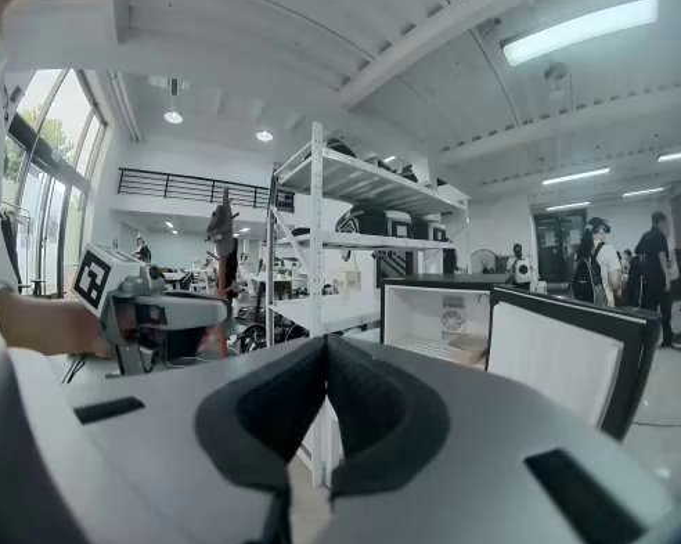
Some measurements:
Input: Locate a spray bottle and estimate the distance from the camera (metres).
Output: no spray bottle in view
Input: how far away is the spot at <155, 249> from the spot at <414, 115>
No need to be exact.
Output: about 7.0 meters
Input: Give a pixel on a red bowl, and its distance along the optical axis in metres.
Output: can't see any red bowl
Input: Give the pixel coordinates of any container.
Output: <467, 348>
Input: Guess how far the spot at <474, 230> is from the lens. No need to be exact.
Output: about 4.8 meters
